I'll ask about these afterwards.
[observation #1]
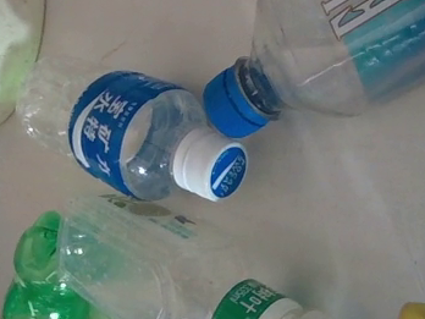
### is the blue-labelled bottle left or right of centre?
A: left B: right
A

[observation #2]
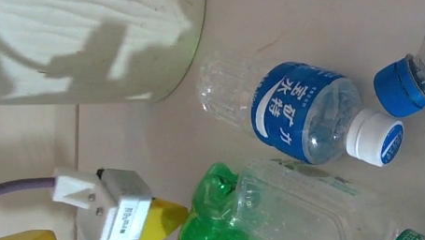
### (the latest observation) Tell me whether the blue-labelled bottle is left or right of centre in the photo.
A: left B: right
B

